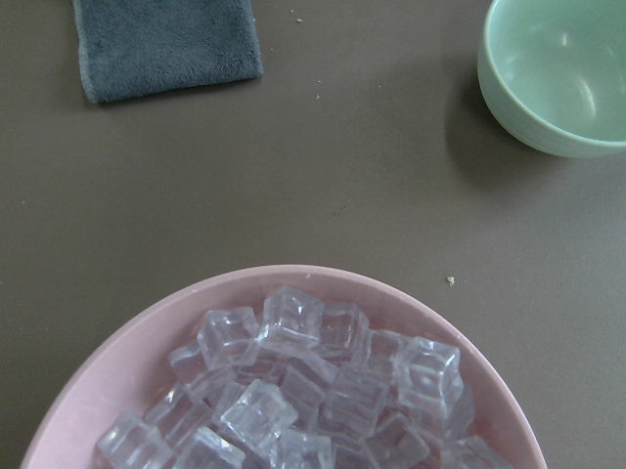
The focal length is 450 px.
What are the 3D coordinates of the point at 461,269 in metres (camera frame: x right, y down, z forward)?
(0.096, 0.024, 0.295)

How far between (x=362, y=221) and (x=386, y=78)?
11.3cm

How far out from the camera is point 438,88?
1.093 ft

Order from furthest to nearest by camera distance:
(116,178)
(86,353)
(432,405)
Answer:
(116,178) > (86,353) > (432,405)

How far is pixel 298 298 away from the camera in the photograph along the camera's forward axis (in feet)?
0.663

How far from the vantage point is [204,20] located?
328 millimetres

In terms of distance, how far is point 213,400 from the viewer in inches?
8.42

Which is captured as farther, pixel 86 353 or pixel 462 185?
pixel 462 185

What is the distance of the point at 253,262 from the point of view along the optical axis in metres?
0.290

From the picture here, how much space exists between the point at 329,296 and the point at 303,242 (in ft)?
0.323

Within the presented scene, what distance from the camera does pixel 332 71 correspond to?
333 millimetres

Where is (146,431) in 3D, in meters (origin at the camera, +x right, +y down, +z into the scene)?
(-0.077, 0.091, 0.207)

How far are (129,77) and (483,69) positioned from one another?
23.4cm

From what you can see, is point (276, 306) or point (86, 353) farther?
point (86, 353)

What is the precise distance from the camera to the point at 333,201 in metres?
0.304

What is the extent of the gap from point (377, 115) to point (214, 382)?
21.2 centimetres

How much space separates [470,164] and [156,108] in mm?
224

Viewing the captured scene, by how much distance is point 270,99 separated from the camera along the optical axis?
32.5 cm

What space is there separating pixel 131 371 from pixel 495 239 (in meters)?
0.232

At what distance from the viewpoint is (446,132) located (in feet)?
1.059

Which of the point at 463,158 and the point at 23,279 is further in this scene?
the point at 463,158

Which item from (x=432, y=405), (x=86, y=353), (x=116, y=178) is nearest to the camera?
(x=432, y=405)

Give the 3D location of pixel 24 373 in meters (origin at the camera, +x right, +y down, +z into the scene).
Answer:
(-0.170, 0.083, 0.265)
